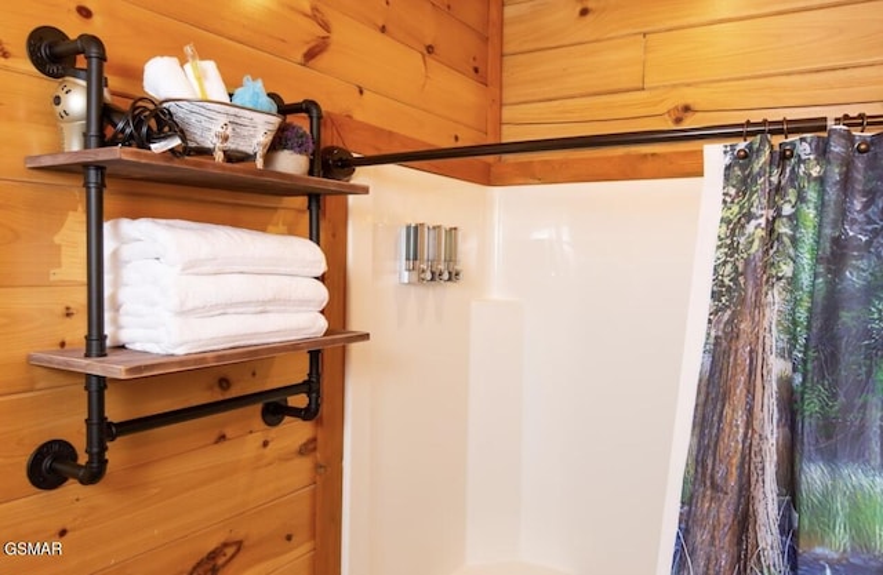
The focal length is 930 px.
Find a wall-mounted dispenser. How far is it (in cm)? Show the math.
Location: (429, 254)
Edges: (403, 283), (453, 228)
Size in pixels = √((453 − 403)² + (283 − 228)²) = 74 px
Physical size ≈ 19.1 cm
Distance = focal length × physical size ÷ size in pixels = 930 × 19.1 ÷ 74 = 240.0 cm
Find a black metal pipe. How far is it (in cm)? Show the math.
Location: (202, 410)
Edges: (108, 432), (309, 386)
Size in pixels = √((309 − 108)² + (432 − 386)²) = 206 px
Physical size ≈ 34.9 cm
Distance = focal length × physical size ÷ size in pixels = 930 × 34.9 ÷ 206 = 157.6 cm
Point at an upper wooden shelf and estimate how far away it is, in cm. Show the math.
Location: (191, 171)
Edges: (25, 157), (367, 190)
Size in pixels = √((367 − 25)² + (190 − 157)²) = 344 px
Physical size ≈ 55.4 cm
Distance = focal length × physical size ÷ size in pixels = 930 × 55.4 ÷ 344 = 149.8 cm
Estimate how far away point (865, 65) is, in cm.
232.7
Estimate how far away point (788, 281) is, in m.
1.565
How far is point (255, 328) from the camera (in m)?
1.582
